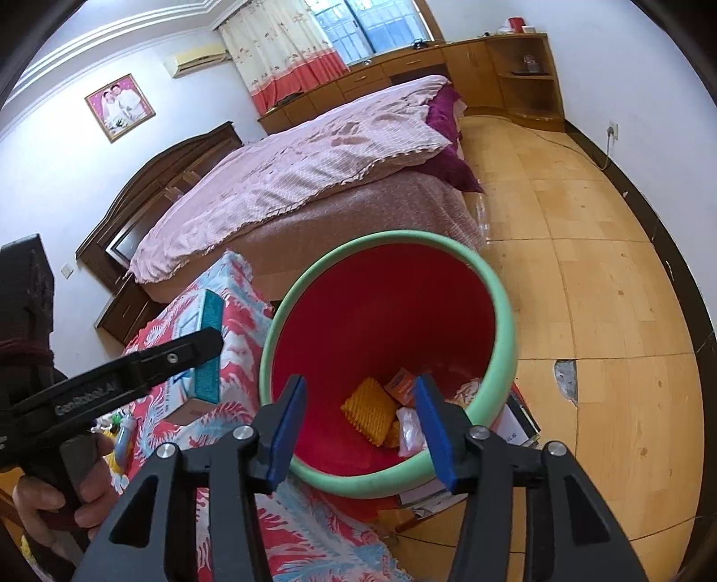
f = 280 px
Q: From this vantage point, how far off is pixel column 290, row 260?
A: 0.787 m
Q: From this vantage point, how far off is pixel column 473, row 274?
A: 0.214 m
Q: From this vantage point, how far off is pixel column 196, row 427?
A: 0.198 m
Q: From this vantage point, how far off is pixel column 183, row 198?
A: 1.716 m
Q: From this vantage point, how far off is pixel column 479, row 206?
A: 1.095 m
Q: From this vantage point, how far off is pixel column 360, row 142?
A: 0.589 m
